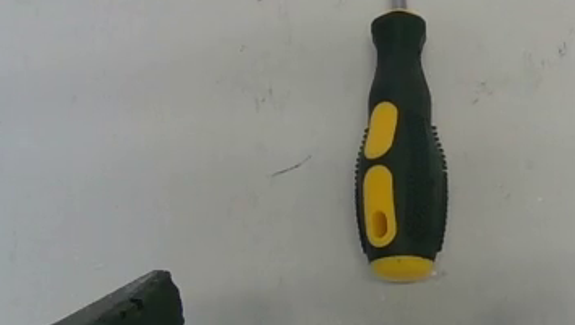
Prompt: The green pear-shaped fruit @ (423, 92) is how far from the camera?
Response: green pear-shaped fruit not found

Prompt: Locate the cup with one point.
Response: no cup in view

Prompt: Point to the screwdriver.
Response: (404, 151)

